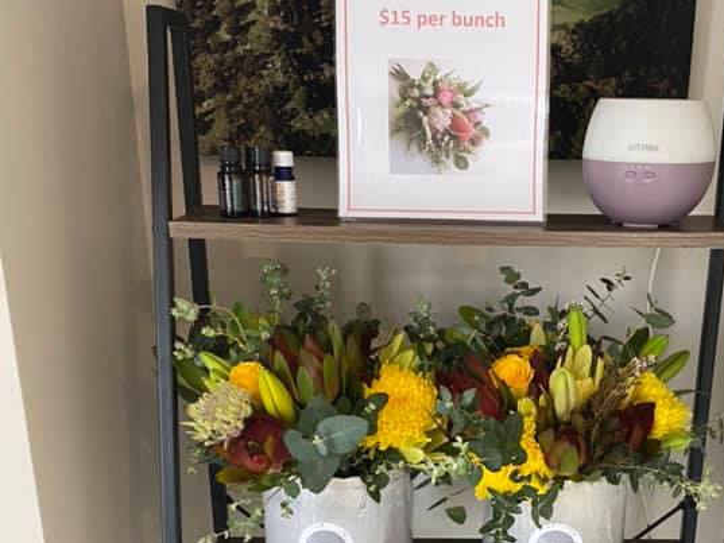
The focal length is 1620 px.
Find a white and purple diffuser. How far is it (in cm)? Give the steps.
Location: (647, 159)
Edges: (595, 204), (707, 109)
Span in pixels = √((707 - 595)² + (204 - 109)²) = 147 px
True span ≈ 14.0 cm
Distance from the camera = focal length · true span / span in pixels = 1620 · 14.0 / 147 = 154.3 cm
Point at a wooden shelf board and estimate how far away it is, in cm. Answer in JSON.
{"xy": [456, 235], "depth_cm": 151.1}
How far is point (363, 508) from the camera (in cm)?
156.9
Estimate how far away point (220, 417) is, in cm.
148.2
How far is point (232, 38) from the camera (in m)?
1.730
